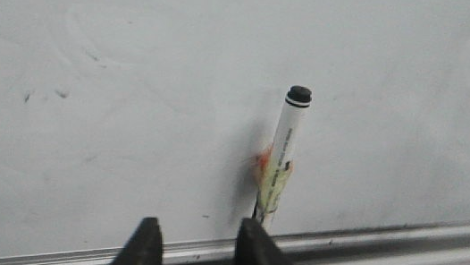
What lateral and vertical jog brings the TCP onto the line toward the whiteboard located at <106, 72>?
Left: 4.9 cm and up: 1.4 cm.

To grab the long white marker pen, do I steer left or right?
Right.

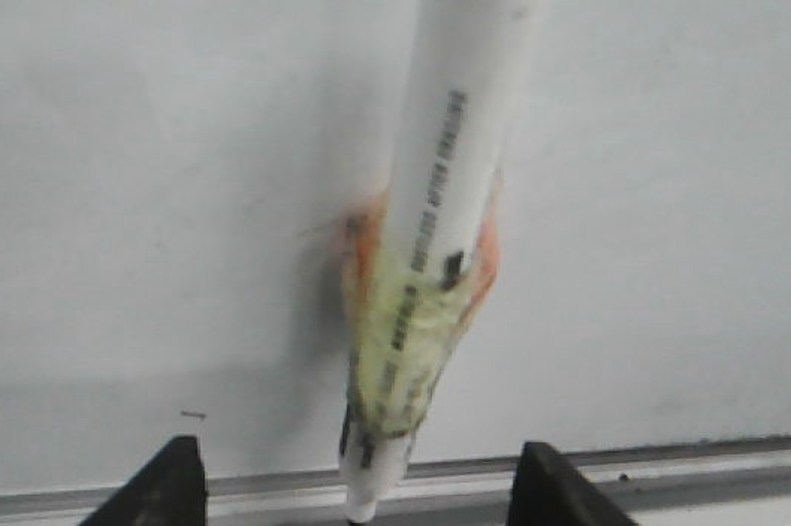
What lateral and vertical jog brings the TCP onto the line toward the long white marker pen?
Right: 0.9 cm and up: 3.6 cm.

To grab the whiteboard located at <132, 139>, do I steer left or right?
Left.

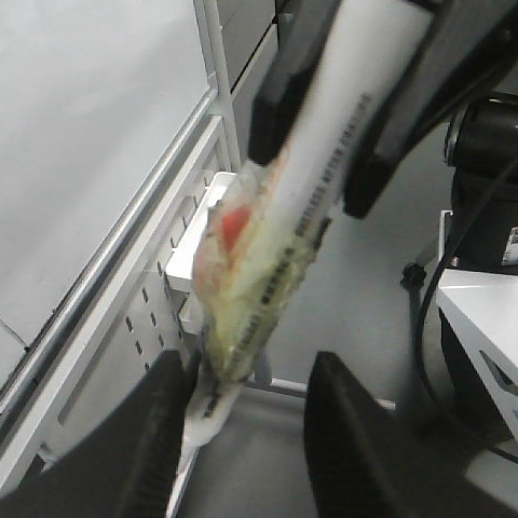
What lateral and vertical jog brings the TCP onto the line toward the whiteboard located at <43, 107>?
Left: 13.9 cm and up: 2.5 cm.

